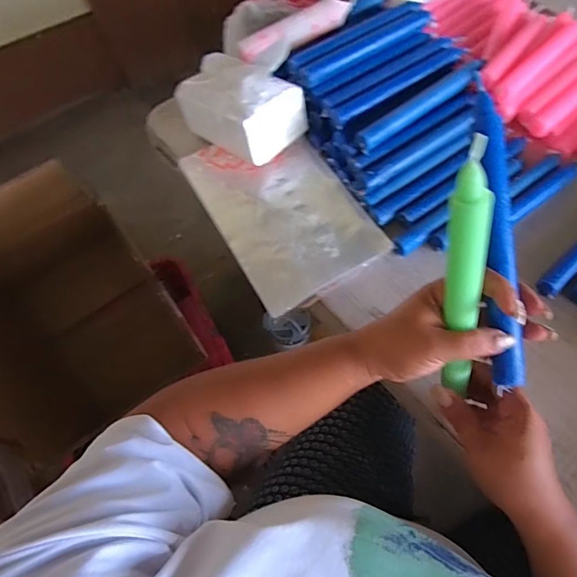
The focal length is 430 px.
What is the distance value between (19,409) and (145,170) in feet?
3.562

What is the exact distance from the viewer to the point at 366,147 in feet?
1.639

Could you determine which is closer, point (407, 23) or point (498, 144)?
point (498, 144)

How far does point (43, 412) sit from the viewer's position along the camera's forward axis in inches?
40.81

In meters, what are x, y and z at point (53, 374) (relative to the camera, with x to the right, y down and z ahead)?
(-0.521, 0.199, 1.021)

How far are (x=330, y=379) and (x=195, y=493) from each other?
0.415ft

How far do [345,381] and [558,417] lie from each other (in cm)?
21.4

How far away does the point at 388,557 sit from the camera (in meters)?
0.238

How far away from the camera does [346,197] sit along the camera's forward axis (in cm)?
50.8

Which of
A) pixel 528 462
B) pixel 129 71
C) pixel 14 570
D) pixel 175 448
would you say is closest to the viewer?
pixel 14 570

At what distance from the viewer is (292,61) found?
0.542 metres

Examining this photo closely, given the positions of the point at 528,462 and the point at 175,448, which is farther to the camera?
the point at 175,448

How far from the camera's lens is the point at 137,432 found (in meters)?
0.325

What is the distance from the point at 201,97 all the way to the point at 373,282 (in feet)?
0.965

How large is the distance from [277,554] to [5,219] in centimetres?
75.4

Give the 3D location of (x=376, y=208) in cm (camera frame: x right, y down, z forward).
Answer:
(10.3, -9.0, 49.5)

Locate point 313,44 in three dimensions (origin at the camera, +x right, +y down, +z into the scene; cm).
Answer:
(3.5, -29.8, 56.2)

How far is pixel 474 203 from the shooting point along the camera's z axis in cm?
24.1

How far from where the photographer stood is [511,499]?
0.279m

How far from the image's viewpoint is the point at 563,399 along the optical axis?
0.373m

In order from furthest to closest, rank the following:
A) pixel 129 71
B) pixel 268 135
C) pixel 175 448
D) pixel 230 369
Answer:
pixel 129 71 > pixel 268 135 > pixel 230 369 > pixel 175 448

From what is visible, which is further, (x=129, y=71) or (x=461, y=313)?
(x=129, y=71)

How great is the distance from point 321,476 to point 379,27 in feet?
1.860
